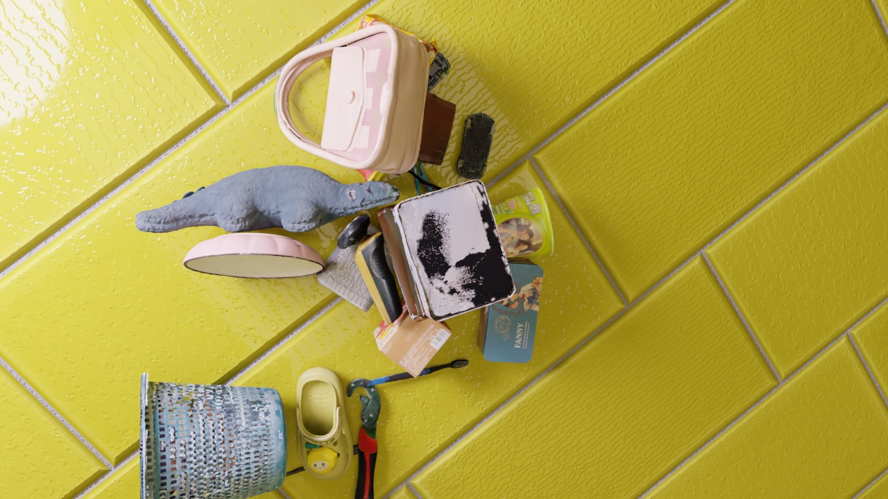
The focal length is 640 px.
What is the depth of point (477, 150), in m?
1.00
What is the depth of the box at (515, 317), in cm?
106.0
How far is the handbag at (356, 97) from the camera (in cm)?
89.5
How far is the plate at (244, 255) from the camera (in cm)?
90.7
